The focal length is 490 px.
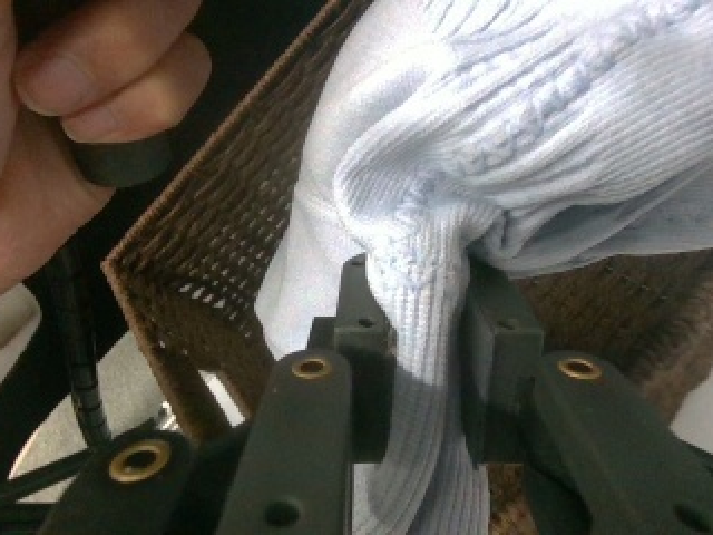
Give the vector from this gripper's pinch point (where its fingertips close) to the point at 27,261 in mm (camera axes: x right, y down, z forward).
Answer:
(-93, -8, 9)

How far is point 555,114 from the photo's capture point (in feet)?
0.261

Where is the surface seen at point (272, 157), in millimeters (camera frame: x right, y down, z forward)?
(-55, -73, 322)

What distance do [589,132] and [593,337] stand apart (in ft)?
0.652

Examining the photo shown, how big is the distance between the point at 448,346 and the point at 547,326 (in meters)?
0.199

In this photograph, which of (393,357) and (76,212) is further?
(76,212)

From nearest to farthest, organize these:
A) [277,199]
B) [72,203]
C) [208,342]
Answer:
1. [72,203]
2. [208,342]
3. [277,199]

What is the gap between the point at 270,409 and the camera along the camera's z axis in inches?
2.51

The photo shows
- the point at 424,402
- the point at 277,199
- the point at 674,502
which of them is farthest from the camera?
the point at 277,199

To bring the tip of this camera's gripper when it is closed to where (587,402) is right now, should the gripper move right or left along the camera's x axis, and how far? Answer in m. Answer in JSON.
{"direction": "right", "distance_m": 0.018}

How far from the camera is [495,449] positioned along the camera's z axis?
7.9 centimetres

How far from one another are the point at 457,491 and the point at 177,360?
0.197 metres

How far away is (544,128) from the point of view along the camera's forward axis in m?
0.080

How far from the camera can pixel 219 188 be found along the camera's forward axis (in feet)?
1.021

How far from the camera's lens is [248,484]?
52 millimetres

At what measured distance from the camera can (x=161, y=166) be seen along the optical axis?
129mm

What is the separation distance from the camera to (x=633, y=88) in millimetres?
78

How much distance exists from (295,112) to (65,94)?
226 millimetres

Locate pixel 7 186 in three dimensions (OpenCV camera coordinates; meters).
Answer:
(-0.079, -0.018, 0.111)

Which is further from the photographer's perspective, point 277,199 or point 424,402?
point 277,199

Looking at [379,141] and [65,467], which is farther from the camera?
[65,467]

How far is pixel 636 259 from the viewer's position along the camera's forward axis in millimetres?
254

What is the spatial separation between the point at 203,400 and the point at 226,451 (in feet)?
0.585

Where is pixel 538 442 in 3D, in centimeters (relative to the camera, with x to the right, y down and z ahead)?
(2.7, 2.6, 7.1)

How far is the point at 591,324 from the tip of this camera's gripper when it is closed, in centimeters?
18.0

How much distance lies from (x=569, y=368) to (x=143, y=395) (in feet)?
4.541

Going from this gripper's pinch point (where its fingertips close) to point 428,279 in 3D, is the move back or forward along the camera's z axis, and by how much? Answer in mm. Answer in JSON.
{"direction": "back", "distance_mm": 28}
